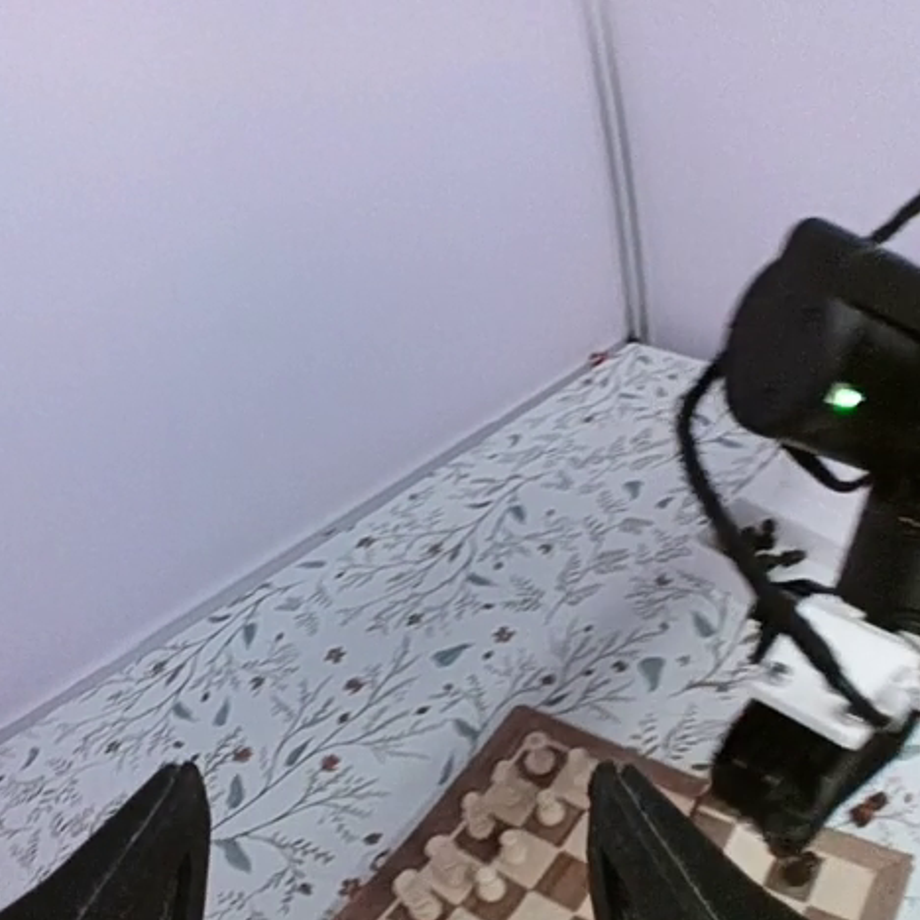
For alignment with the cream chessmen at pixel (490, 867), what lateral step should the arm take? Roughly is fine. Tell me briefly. Roughly 5 cm right.
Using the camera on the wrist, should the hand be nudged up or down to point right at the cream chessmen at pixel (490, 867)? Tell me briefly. It's down.
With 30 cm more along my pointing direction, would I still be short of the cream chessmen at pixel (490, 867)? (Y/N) N
